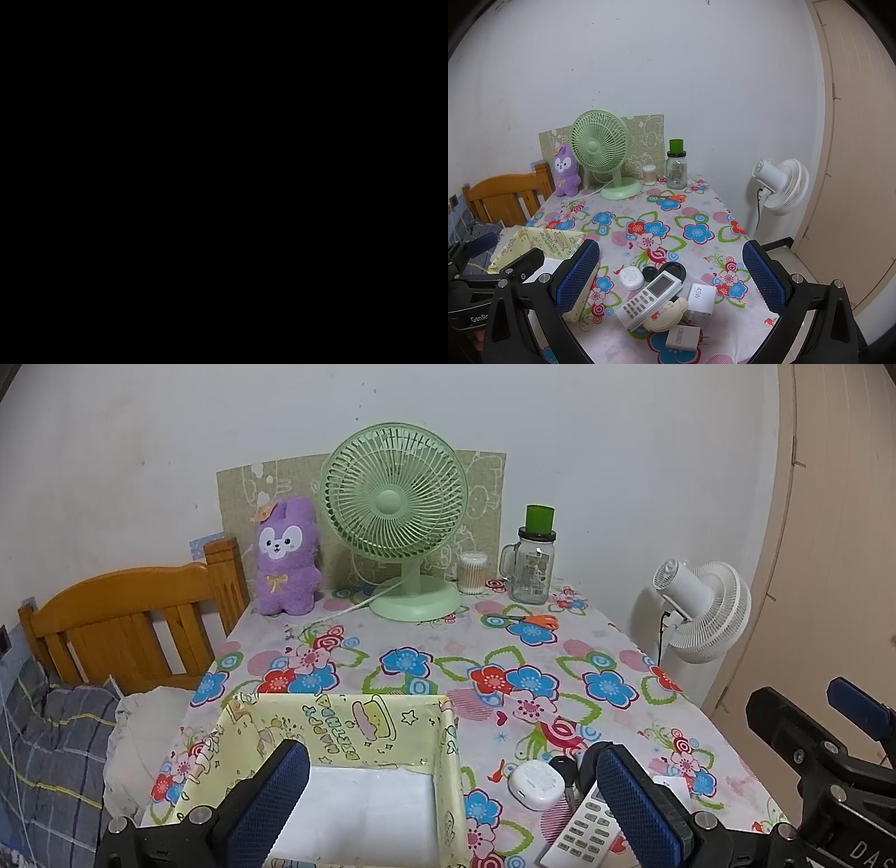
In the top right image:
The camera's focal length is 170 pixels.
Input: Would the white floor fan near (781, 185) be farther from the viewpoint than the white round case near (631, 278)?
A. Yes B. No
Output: A
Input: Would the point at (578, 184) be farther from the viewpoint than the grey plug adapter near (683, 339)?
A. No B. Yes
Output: B
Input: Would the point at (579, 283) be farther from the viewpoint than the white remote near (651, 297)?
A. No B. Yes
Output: A
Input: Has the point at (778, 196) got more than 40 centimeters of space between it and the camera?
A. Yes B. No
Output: A
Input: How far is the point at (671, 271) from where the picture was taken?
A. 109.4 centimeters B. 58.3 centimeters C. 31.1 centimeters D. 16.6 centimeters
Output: C
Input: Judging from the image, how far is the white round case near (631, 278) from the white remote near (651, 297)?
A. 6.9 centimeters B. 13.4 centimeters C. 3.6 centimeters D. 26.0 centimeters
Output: A
